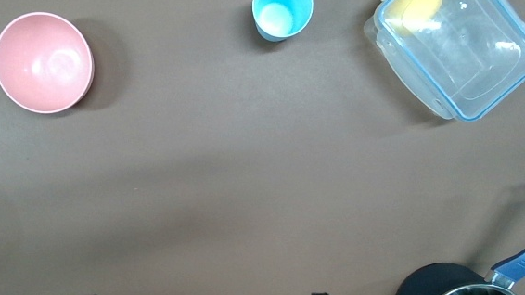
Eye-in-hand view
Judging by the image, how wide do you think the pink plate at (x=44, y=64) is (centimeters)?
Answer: 13.2 cm
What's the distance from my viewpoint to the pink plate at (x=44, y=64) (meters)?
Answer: Maybe 0.533 m.
